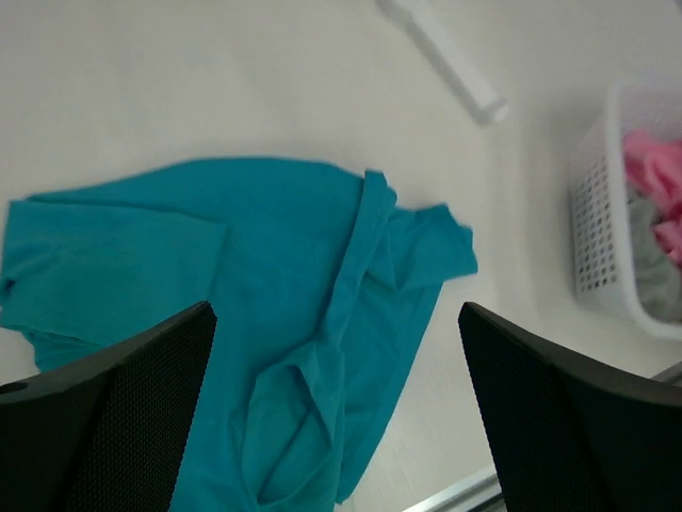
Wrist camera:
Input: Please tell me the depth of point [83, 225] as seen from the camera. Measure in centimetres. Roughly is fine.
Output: Roughly 34 cm
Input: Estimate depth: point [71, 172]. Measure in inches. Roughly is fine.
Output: Roughly 14 in
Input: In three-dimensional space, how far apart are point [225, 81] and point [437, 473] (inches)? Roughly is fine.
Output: Roughly 17 in
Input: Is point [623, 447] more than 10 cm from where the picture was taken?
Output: No
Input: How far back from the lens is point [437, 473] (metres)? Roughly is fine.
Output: Roughly 0.38 m
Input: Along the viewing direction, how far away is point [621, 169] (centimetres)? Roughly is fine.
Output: Roughly 37 cm
